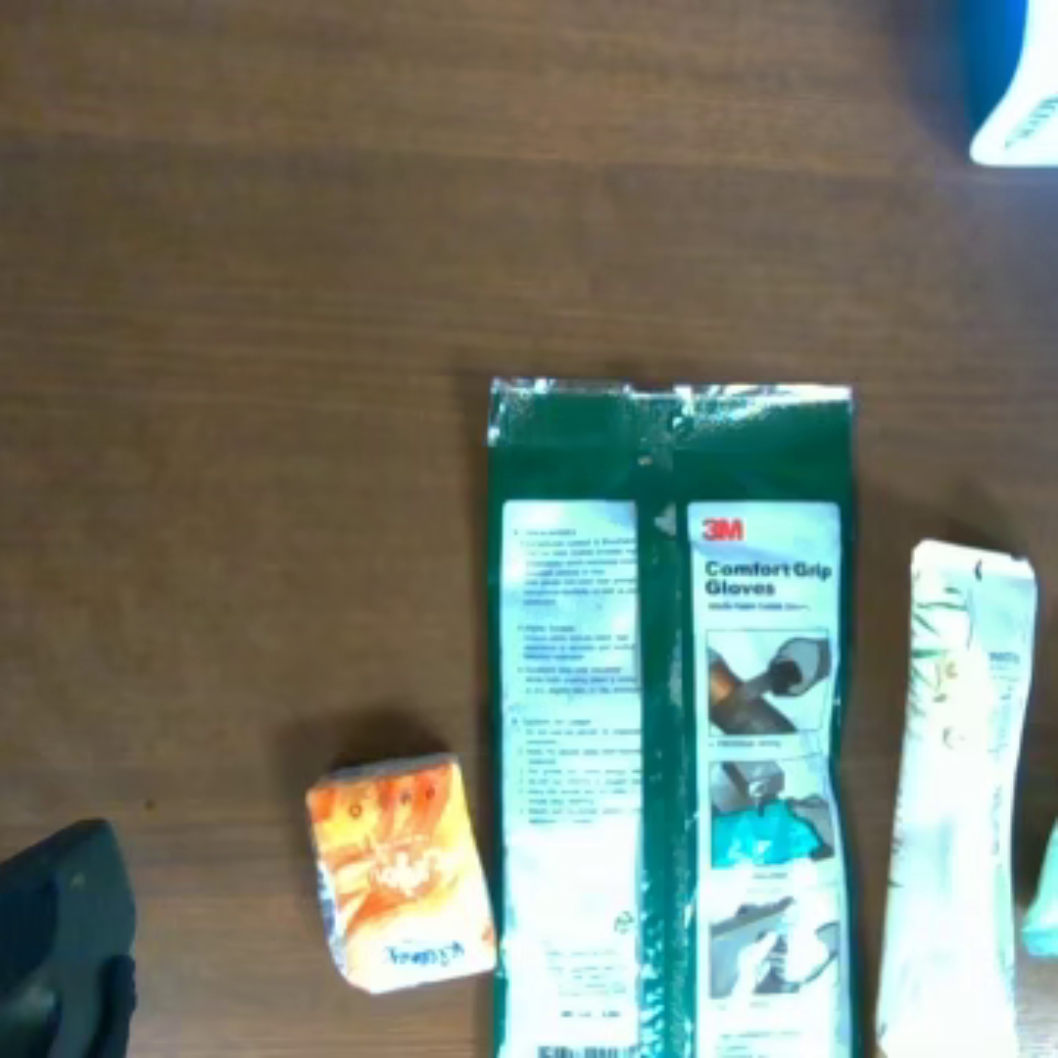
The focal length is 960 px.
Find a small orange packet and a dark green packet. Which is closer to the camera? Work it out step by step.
Small orange packet: pixel (392, 833), depth: about 32.7 cm
Dark green packet: pixel (668, 495), depth: about 36.5 cm
Depths: 32.7 < 36.5
Closer to the camera: small orange packet
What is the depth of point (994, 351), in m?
0.391
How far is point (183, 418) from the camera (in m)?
0.355
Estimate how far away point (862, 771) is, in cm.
37.6
